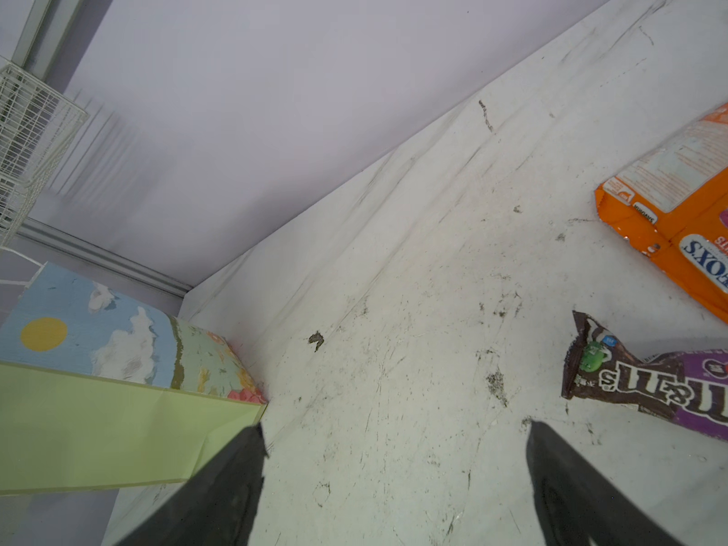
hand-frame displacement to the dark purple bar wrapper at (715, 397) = right by 18.5 cm, down by 5.3 cm, forward by 5.8 cm
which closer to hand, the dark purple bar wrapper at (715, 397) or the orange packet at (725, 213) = dark purple bar wrapper
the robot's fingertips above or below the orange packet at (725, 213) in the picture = below
